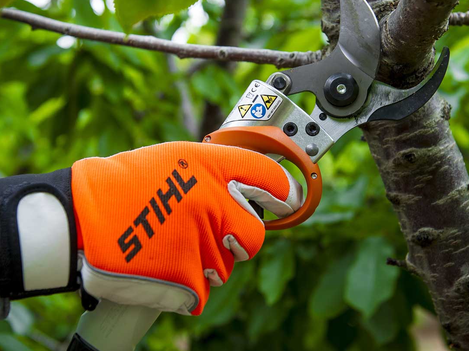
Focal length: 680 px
Width-wise, the orange work glove @ <172, 219> comes in at 97 millimetres.
The tree branch @ <137, 39> and the electric pruning shears @ <277, 141> sit about 131 millimetres from each other.
